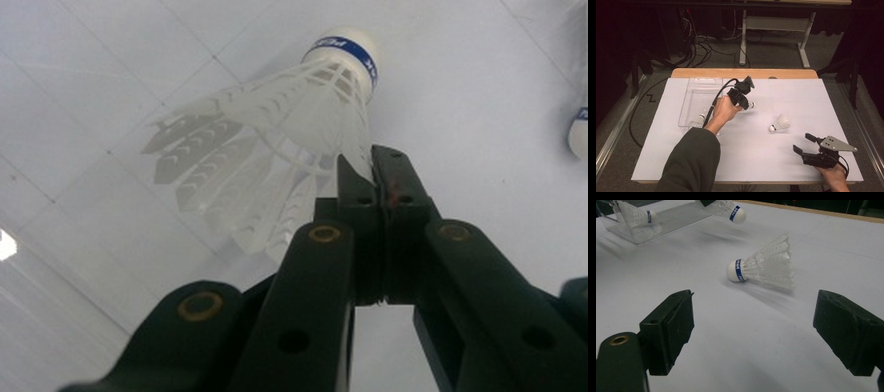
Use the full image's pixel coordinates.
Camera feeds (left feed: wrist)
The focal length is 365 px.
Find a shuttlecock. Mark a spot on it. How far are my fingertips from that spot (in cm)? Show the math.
Where the fingertips would meet: at (366, 185), depth ≈ 10.8 cm
Shuttlecock: at (281, 126), depth ≈ 13.3 cm
Ahead = object depth − fingertip depth = 13.3 − 10.8 = 2.5 cm
Right of the fingertips ≈ -3.0 cm
Down from the fingertips ≈ -2.3 cm
Distance = √(ahead² + right² + down²) = √(2.5² + (-3.0)² + (-2.3)²) = 4.5 cm
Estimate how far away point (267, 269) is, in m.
0.164
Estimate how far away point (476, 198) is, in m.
0.179
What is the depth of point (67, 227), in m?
0.150
